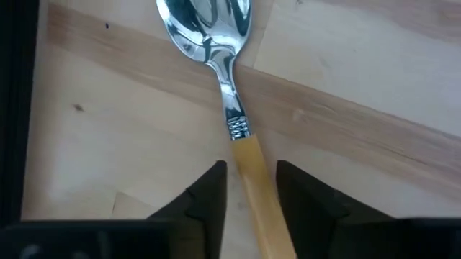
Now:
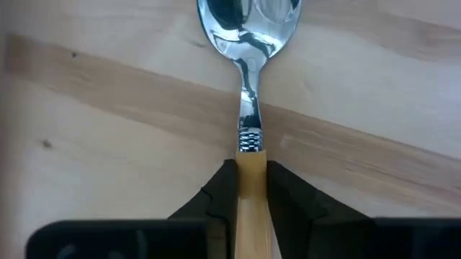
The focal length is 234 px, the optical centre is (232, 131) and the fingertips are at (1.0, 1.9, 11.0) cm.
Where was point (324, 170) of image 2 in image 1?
[336, 145]
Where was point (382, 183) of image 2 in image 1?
[394, 161]
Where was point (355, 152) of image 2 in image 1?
[366, 130]
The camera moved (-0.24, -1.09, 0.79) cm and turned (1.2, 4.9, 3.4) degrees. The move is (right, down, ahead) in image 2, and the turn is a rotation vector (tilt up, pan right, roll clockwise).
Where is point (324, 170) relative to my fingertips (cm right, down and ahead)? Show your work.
Match in image 1: (336, 145)
Lens distortion: small
Without the rotation = (336, 145) rotated by (-1.2, -4.9, -3.4) degrees = (314, 144)
Disparity in y = 144 - 170 = -26 px
Pixels from centre = 144 - 131 = 13 px
Depth = (focal length * move down - pixels from centre * move ahead) / disparity = (234 * (-1.09) - 13 * 0.79) / (-26) = (-255.06 - 10.27) / (-26) = -265.33 / (-26) = 10.2 cm
Right of the camera = (x - centre x) * depth / focal length = (324 - 232) * 10.2 / 234 = 4.0 cm
Down from the camera = (y - centre y) * depth / focal length = (170 - 131) * 10.2 / 234 = 1.7 cm
From the fingertips = (right, down, depth) - fingertips = (4.0, 1.7, 10.2) - (1.0, 1.9, 11.0) = (3.0, -0.2, -0.8) cm
Between the fingers? maybe
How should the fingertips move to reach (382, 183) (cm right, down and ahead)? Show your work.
Match in image 1: (394, 161)
Lens distortion: small
Without the rotation = (394, 161) rotated by (-1.2, -4.9, -3.4) degrees = (368, 156)
Disparity in y = 156 - 183 = -27 px
Pixels from centre = 156 - 131 = 25 px
Depth = (focal length * move down - pixels from centre * move ahead) / disparity = (234 * (-1.09) - 25 * 0.79) / (-27) = (-255.06 - 19.75) / (-27) = -274.81 / (-27) = 10.2 cm
Right of the camera: about 6.7 cm
Down from the camera: about 2.3 cm
From the fingertips = (right, down, depth) - fingertips = (6.7, 2.3, 10.2) - (1.0, 1.9, 11.0) = (5.7, 0.4, -0.8) cm
Between the fingers? no
